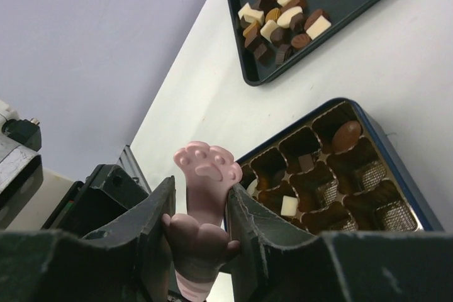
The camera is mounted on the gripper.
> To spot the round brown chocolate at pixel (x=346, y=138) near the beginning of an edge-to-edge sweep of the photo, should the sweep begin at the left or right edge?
Right
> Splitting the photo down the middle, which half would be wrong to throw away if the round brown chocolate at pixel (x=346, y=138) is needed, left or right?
Right
